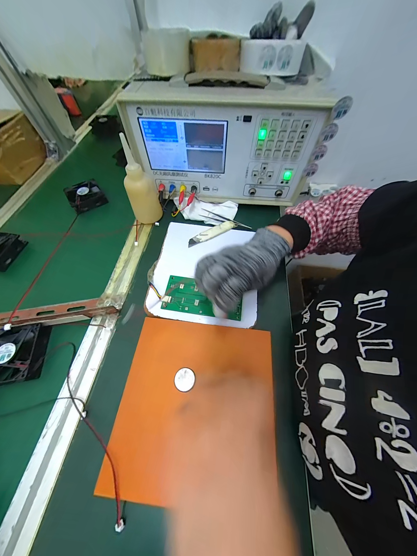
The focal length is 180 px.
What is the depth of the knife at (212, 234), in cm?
38.6
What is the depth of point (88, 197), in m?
0.45
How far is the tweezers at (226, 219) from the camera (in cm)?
41.6
